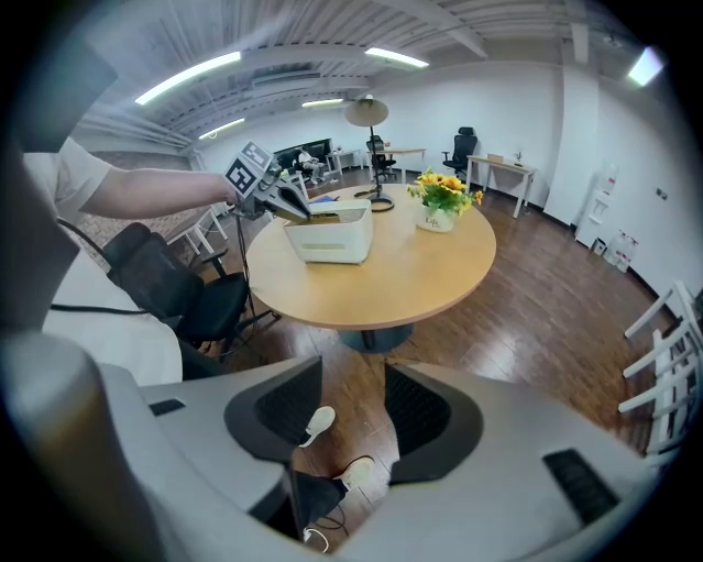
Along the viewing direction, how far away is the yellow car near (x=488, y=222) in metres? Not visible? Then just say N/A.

N/A

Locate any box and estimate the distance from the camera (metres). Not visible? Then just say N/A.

(x=329, y=237), 0.373 metres

